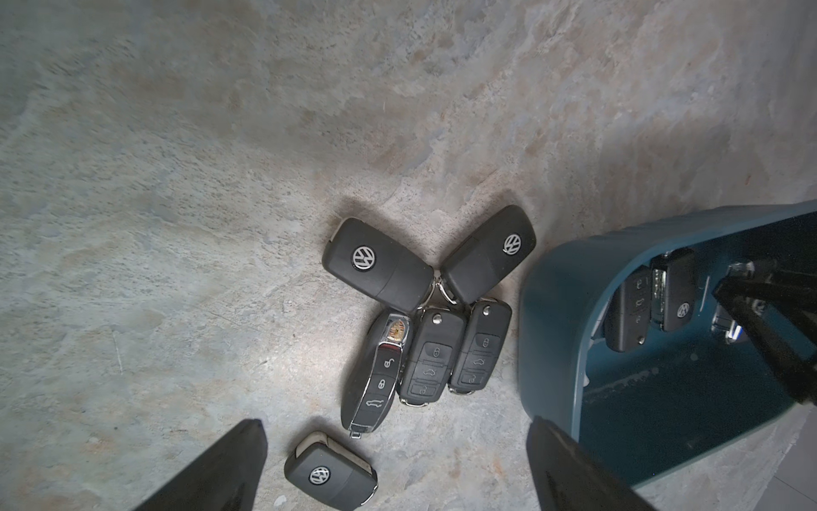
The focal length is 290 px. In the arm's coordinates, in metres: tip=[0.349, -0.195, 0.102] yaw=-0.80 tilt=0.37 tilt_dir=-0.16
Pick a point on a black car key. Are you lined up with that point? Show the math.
Black car key: pixel (367, 259)
Where the gripper would land: (355, 318)
Offset right in the image ≈ 0.005 m
Offset up in the image ≈ 0.038 m
Image right, in the arm's axes = (cos(yaw), sin(yaw)) = (cos(-0.80), sin(-0.80)) = (0.697, -0.717)
Image up, in the arm's axes = (-sin(yaw), cos(yaw)) = (0.717, 0.697)
Move = offset right * image right + offset up * image up = 0.005 * (0.697, -0.717) + 0.038 * (0.717, 0.697) = (0.031, 0.023) m
Goal = tip + move = (0.349, -0.195) + (0.031, 0.023) = (0.380, -0.172) m
Length of the move = sqrt(0.031^2 + 0.023^2) = 0.039 m
Lined up (within 0.02 m)? 0.039 >= 0.02, so no
